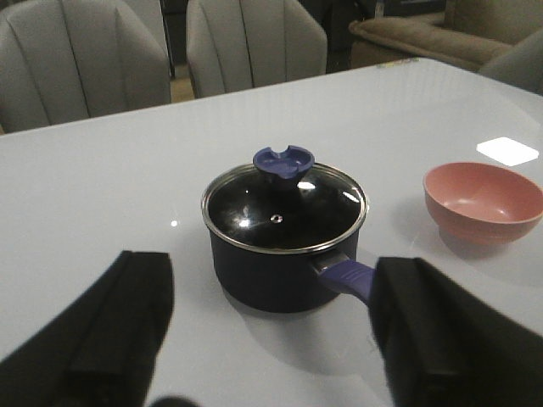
Question: the depth at the point at (86, 337)?
(A) 1.8 centimetres (B) 15.5 centimetres (C) 7.6 centimetres (D) 3.7 centimetres
Answer: (C)

Question: the depth at the point at (117, 358)?
(A) 15.6 centimetres (B) 7.4 centimetres (C) 3.5 centimetres (D) 32.9 centimetres
Answer: (B)

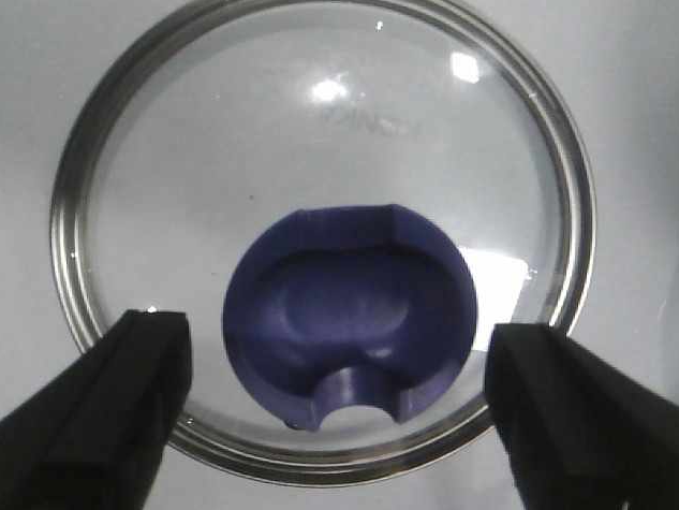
Question: the depth at the point at (47, 124)?
(A) 30.3 centimetres (B) 56.5 centimetres (C) 105.3 centimetres (D) 16.2 centimetres
Answer: (D)

Question: the depth at the point at (128, 81)?
(A) 9.1 centimetres (B) 15.8 centimetres
Answer: (B)

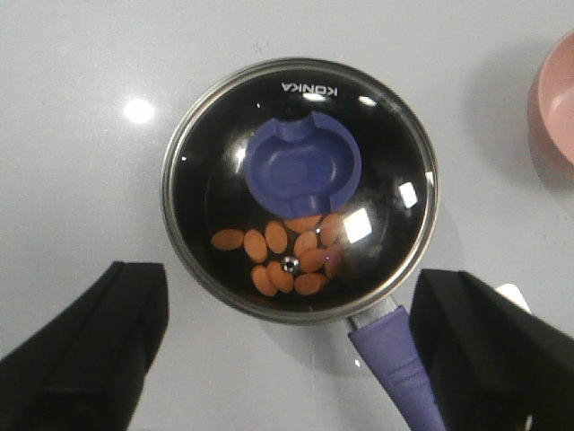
Question: the depth at the point at (428, 208)?
(A) 13.5 centimetres (B) 26.8 centimetres
Answer: (B)

Question: the depth at the point at (320, 19)?
(A) 13.9 centimetres (B) 23.4 centimetres (C) 8.3 centimetres (D) 39.3 centimetres
Answer: (D)

